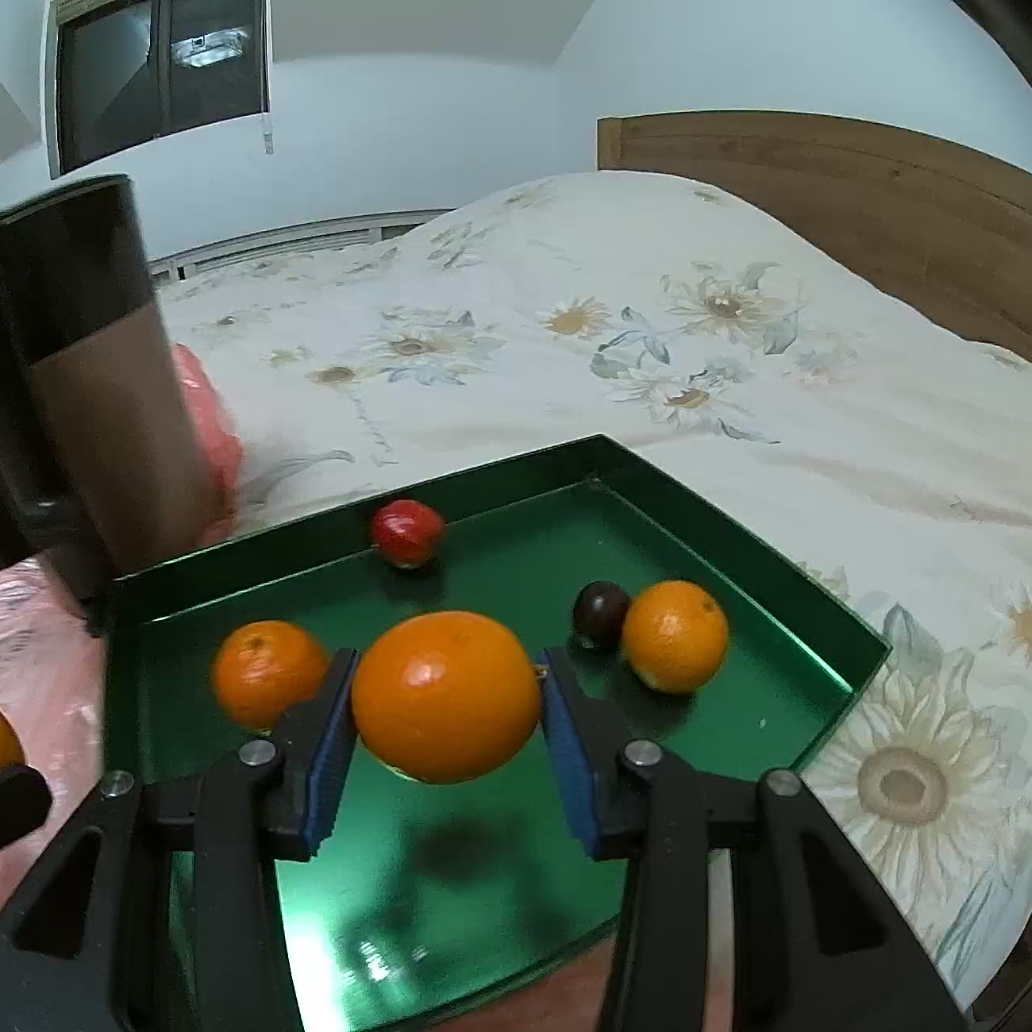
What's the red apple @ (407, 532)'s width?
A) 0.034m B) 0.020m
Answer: A
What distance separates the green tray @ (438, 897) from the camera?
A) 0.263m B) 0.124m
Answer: B
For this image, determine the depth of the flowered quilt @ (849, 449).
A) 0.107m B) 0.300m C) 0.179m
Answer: B
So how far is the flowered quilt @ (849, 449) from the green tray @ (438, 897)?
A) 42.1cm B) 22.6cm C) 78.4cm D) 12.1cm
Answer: A
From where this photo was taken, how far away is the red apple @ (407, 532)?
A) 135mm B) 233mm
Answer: B
